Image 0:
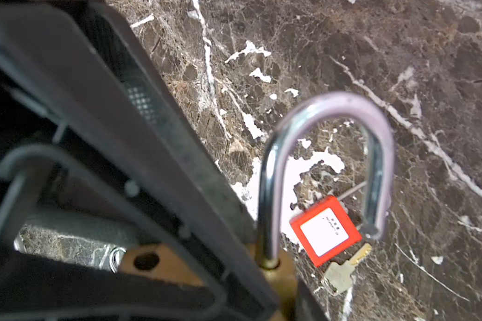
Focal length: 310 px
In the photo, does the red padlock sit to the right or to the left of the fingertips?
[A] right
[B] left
A
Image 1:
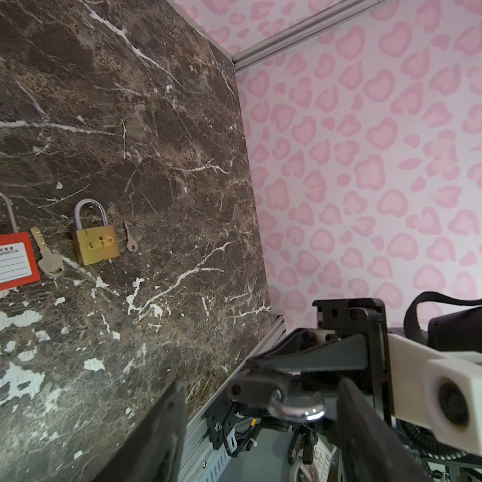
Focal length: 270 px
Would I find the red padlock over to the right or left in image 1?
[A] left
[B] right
A
